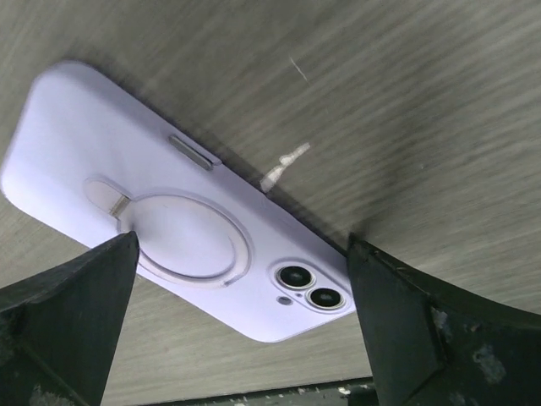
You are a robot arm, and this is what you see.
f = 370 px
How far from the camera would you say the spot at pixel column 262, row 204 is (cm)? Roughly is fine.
14 cm.

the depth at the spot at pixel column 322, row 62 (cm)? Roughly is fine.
11 cm.

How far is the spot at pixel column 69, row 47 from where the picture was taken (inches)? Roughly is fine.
5 in.

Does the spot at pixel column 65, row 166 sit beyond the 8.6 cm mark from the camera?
Yes.

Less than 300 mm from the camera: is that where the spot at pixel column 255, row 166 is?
Yes.

